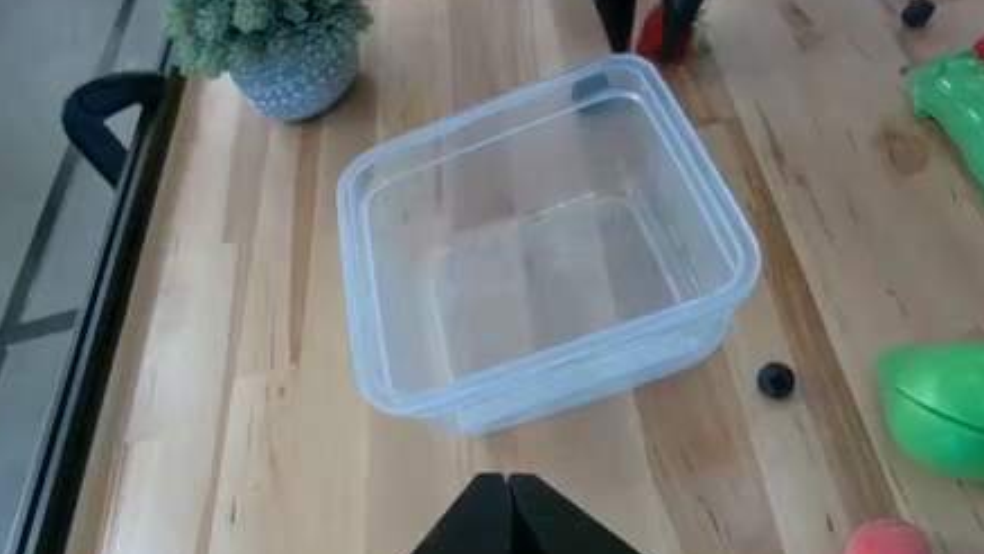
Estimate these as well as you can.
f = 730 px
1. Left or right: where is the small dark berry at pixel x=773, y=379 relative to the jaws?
Right.
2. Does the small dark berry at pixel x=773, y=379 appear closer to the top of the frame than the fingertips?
Yes.
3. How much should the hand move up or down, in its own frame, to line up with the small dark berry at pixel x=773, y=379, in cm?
4.7 centimetres down.
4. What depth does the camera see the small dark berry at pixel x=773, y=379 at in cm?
30.7 centimetres.
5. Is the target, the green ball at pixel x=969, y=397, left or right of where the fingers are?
Right.
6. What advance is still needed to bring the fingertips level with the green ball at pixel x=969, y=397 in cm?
13.1 centimetres.
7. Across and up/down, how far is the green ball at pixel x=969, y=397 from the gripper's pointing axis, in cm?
16.3 centimetres right, 3.1 centimetres down.
